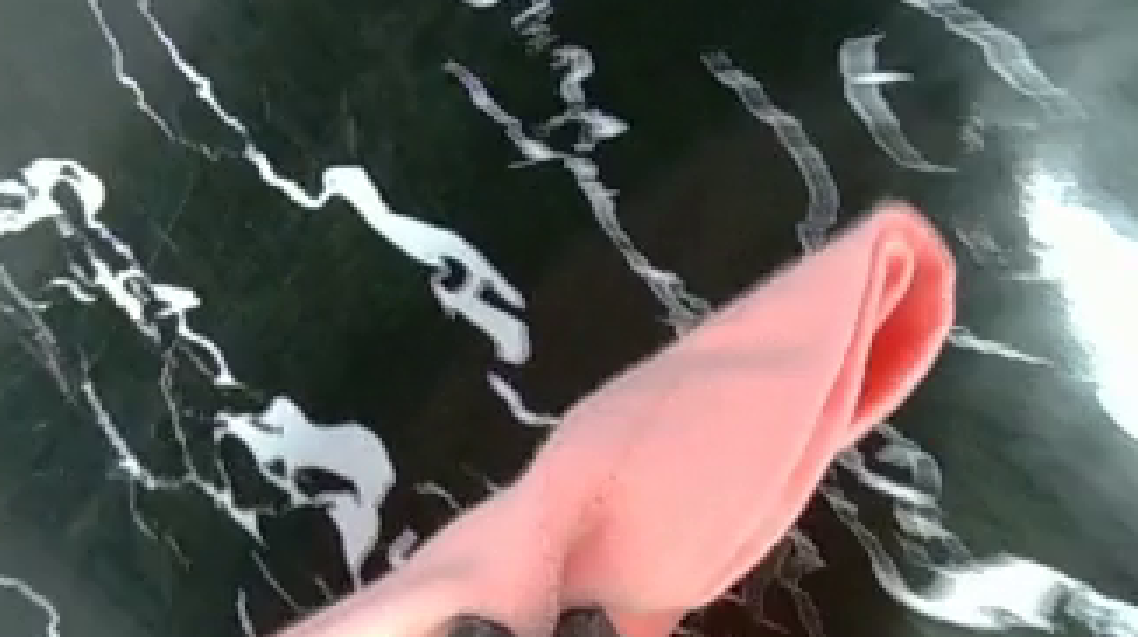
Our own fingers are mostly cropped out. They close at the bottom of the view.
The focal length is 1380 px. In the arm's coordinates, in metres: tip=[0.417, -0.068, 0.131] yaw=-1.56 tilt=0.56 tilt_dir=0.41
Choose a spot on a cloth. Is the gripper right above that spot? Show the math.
Cloth: at (688, 463)
Spot straight below the gripper: (697, 327)
Offset right in the image ≈ 0.010 m
Offset up in the image ≈ 0.005 m, after correcting for the viewing angle (in raw pixels, the point is below the landing spot)
Image right, in the arm's axes = (cos(yaw), sin(yaw)) = (cos(-1.56), sin(-1.56)) = (0.011, -1.000)
Image up, in the arm's axes = (-sin(yaw), cos(yaw)) = (1.000, 0.011)
Move = offset right × image right + offset up × image up = 0.010 × (0.011, -1.000) + 0.005 × (1.000, 0.011) = (0.005, -0.010) m
New position = tip + move = (0.417, -0.068) + (0.005, -0.010) = (0.422, -0.078) m
Distance to move = √(0.005² + (-0.010)²) = 0.011 m
Lined up (within 0.02 m)? 0.011 < 0.02, so yes
